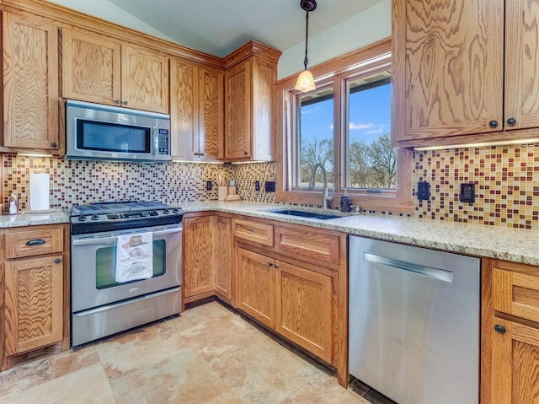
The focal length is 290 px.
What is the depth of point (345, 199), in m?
2.249
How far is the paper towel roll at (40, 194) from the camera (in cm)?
219.3
